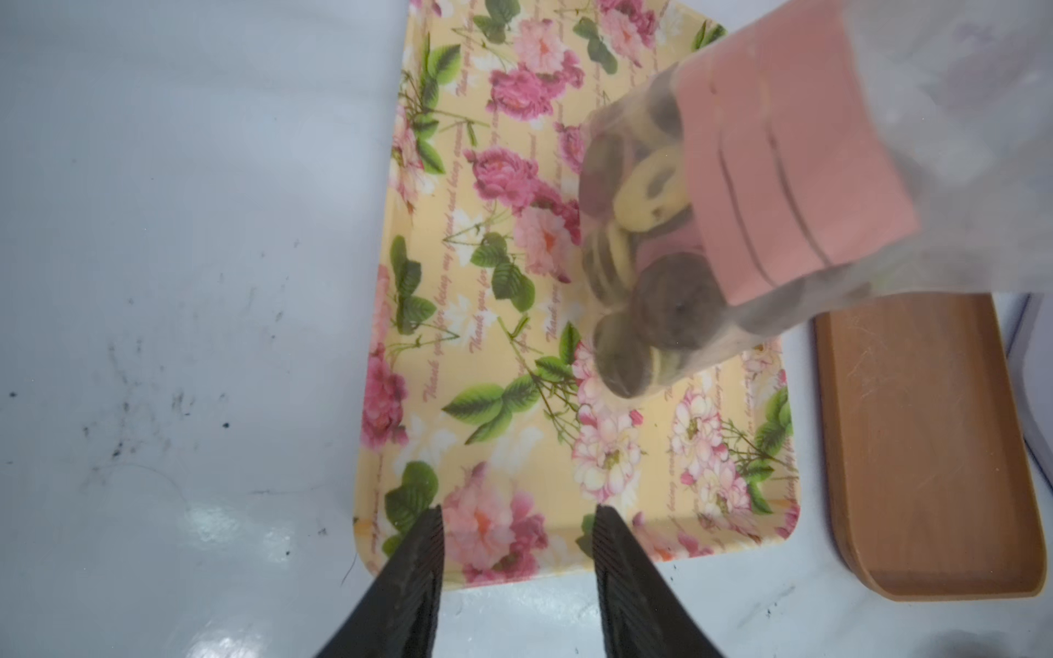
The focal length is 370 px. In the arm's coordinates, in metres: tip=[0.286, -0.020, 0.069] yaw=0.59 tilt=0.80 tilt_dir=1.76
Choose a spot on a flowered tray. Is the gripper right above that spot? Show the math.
Flowered tray: at (491, 435)
Where the gripper would land: (471, 493)
Error right in the picture ~ 0.008 m
Error up in the picture ~ 0.020 m
Picture right, in the arm's axes = (cos(yaw), sin(yaw)) = (cos(0.59), sin(0.59)) = (0.831, 0.556)
Picture up, in the arm's axes = (-sin(yaw), cos(yaw)) = (-0.556, 0.831)
Move = error right * picture right + error up * picture up = 0.008 * (0.831, 0.556) + 0.020 * (-0.556, 0.831) = (-0.004, 0.021) m
Target = tip + move = (0.286, -0.020) + (-0.004, 0.021) = (0.282, 0.001) m
Length of the move = sqrt((-0.004)**2 + 0.021**2) = 0.021 m
Lined up (within 0.02 m)? 0.021 >= 0.02, so no
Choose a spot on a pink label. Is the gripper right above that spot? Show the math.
Pink label: at (795, 188)
Where the gripper would land: (471, 493)
Error right in the picture ~ 0.055 m
Error up in the picture ~ 0.077 m
Picture right, in the arm's axes = (cos(yaw), sin(yaw)) = (cos(0.59), sin(0.59)) = (0.831, 0.556)
Picture up, in the arm's axes = (-sin(yaw), cos(yaw)) = (-0.556, 0.831)
Move = error right * picture right + error up * picture up = 0.055 * (0.831, 0.556) + 0.077 * (-0.556, 0.831) = (0.003, 0.095) m
Target = tip + move = (0.286, -0.020) + (0.003, 0.095) = (0.289, 0.075) m
Length of the move = sqrt(0.003**2 + 0.095**2) = 0.095 m
Lined up (within 0.02 m)? 0.095 >= 0.02, so no
